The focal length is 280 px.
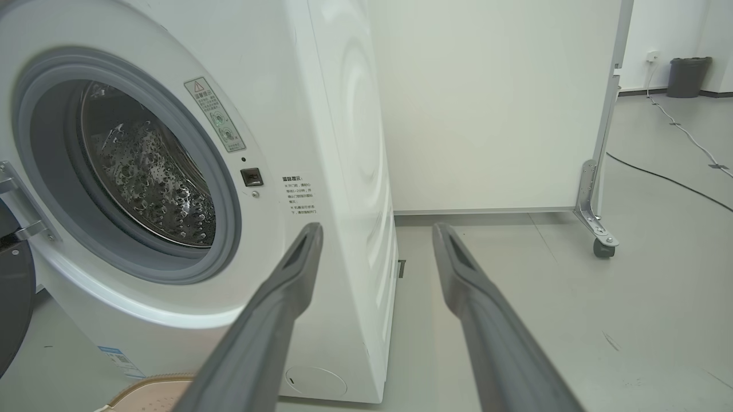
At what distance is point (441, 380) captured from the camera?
552 millimetres

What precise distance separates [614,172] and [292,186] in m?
1.52

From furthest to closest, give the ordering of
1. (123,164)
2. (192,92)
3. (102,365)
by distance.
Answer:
(102,365) > (123,164) > (192,92)

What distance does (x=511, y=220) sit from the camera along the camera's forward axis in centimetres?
99.4

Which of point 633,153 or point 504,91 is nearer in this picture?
point 504,91

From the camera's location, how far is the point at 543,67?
70.1 centimetres

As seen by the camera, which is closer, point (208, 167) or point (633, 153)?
point (208, 167)

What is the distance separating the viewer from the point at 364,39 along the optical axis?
19.14 inches

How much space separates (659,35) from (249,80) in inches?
137.95

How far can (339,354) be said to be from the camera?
438 mm

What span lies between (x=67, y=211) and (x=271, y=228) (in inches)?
13.18

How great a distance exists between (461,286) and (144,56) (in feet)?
1.19

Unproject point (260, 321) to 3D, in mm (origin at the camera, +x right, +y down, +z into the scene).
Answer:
(-25, 24, 68)

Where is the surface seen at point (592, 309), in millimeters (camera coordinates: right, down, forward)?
(533, 198, 634)

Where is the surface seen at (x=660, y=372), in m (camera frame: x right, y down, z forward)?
(0.555, 0.278, 0.487)

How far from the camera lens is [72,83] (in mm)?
338

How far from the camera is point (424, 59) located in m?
0.74

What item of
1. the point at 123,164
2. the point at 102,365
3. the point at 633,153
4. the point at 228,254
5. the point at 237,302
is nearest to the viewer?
the point at 228,254

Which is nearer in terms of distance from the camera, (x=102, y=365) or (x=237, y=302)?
(x=237, y=302)

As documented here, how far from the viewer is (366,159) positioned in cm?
46.4

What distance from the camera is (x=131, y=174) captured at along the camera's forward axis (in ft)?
1.83

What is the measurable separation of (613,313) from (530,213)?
18.24 inches

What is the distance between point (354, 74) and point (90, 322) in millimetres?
653
